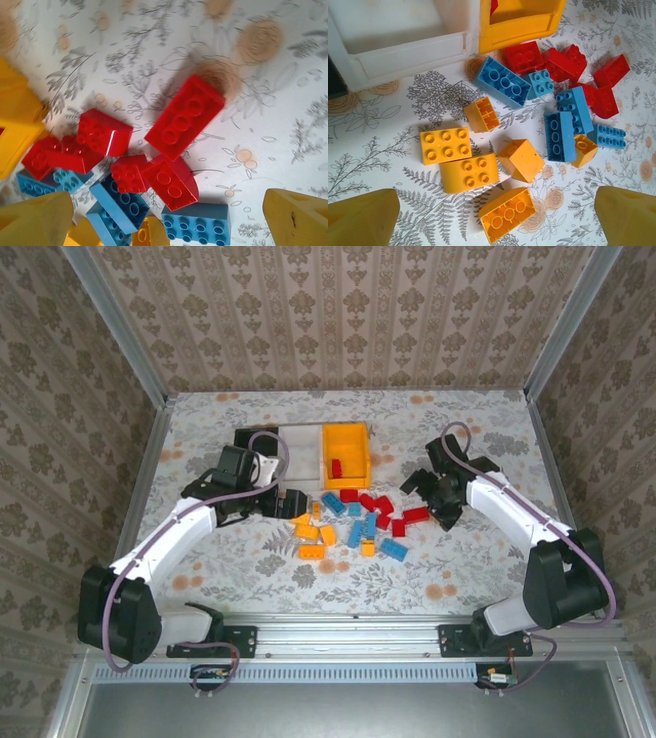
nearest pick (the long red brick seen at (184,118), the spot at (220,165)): The long red brick seen at (184,118).
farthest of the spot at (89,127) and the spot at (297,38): The spot at (89,127).
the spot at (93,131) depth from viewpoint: 18 cm.
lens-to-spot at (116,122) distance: 19 cm.
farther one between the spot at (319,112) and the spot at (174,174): The spot at (174,174).
